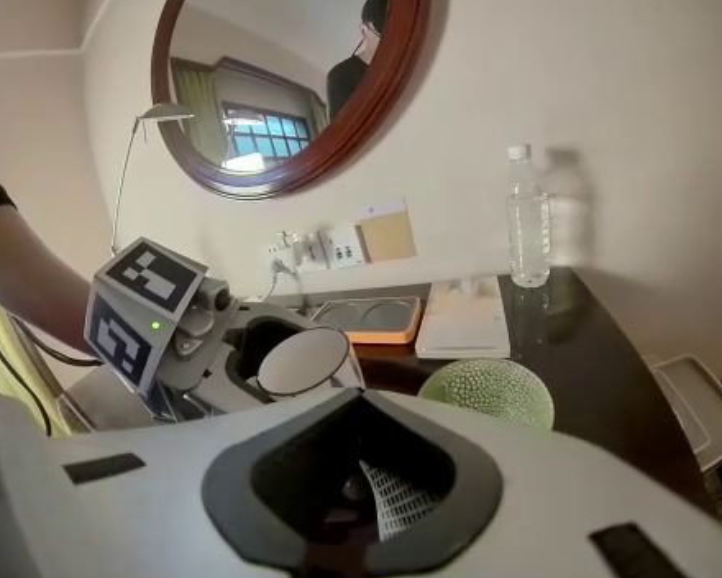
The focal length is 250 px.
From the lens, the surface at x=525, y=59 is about 24.8 cm away.
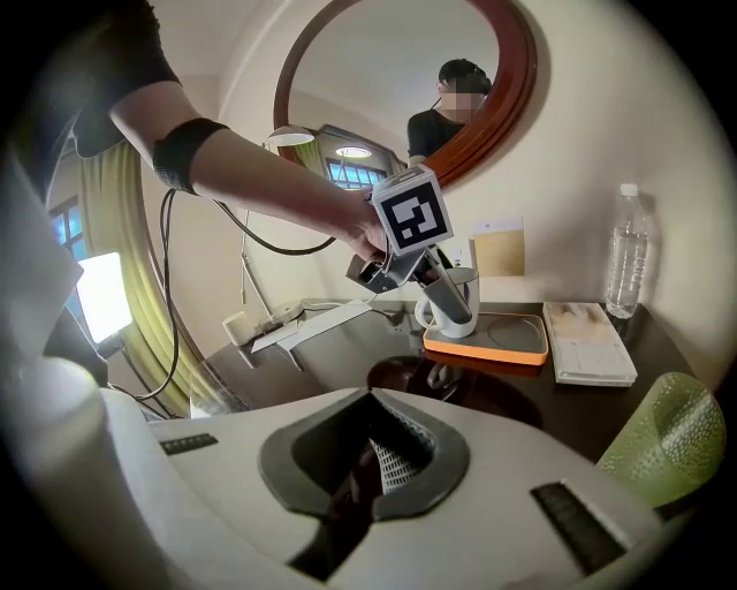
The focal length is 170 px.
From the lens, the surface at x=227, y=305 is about 95.6 cm away.
